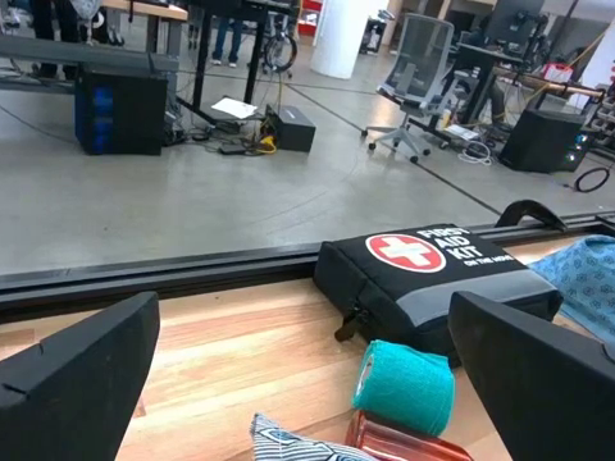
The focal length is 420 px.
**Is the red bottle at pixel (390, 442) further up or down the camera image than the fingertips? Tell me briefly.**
In the camera image, the red bottle at pixel (390, 442) appears further down.

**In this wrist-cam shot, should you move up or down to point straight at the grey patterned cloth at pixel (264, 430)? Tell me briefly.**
Direction: down.

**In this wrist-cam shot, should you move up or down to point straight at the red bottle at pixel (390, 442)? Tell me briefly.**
Direction: down.

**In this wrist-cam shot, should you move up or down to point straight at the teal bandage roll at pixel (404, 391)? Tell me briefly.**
Direction: down.

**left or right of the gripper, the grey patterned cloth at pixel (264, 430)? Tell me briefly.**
Should be left.

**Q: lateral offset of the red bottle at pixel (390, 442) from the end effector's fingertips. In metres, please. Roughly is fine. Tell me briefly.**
0.06 m right, roughly.

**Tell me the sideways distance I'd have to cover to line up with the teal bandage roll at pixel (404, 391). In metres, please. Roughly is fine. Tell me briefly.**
Probably 0.07 m right.

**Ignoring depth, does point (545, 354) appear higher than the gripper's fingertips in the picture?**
No.

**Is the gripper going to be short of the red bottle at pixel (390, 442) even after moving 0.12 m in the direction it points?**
No.

